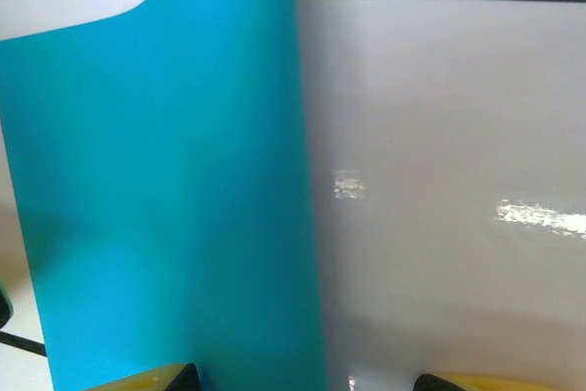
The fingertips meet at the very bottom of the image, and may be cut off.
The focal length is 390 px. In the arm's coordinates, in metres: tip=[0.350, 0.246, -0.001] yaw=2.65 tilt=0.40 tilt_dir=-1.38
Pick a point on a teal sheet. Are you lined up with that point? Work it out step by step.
Teal sheet: at (153, 123)
Going straight down, the gripper lands at: (315, 382)
Gap right in the picture: about -0.031 m
Gap up in the picture: about 0.060 m
Picture right, in the arm's axes = (cos(yaw), sin(yaw)) = (cos(2.65), sin(2.65)) = (-0.882, 0.472)
Picture up, in the arm's axes = (-sin(yaw), cos(yaw)) = (-0.472, -0.882)
Move = gap right * picture right + gap up * picture up = -0.031 * (-0.882, 0.472) + 0.060 * (-0.472, -0.882) = (-0.001, -0.068) m
New position = tip + move = (0.350, 0.246) + (-0.001, -0.068) = (0.349, 0.178) m
Length of the move = sqrt((-0.001)^2 + (-0.068)^2) = 0.068 m
Lined up (within 0.02 m)? 0.068 >= 0.02, so no
